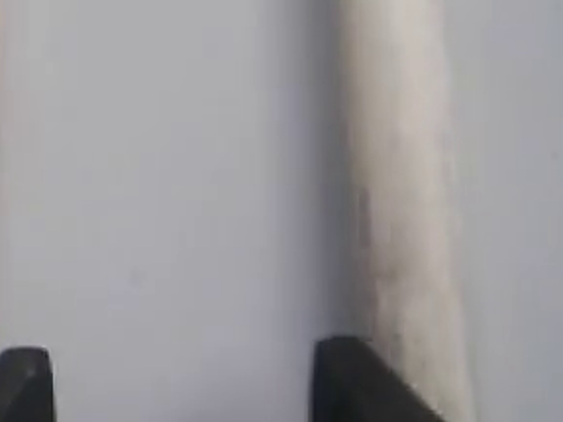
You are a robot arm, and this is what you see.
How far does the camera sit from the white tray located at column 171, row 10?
Approximately 15.6 cm.
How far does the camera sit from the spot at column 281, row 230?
Approximately 15.4 cm.
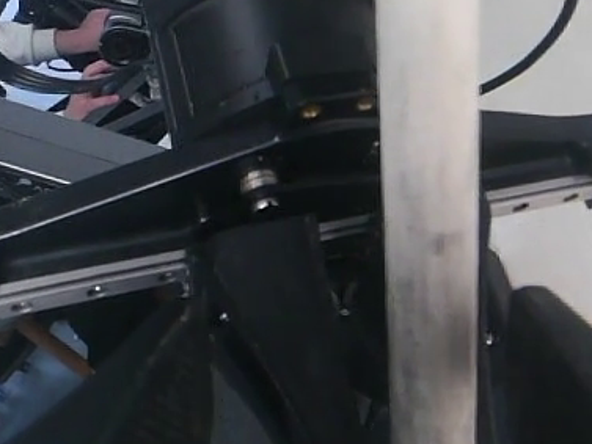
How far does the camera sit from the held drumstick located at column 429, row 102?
Approximately 9.7 cm.
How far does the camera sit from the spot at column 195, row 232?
Approximately 16.0 cm.
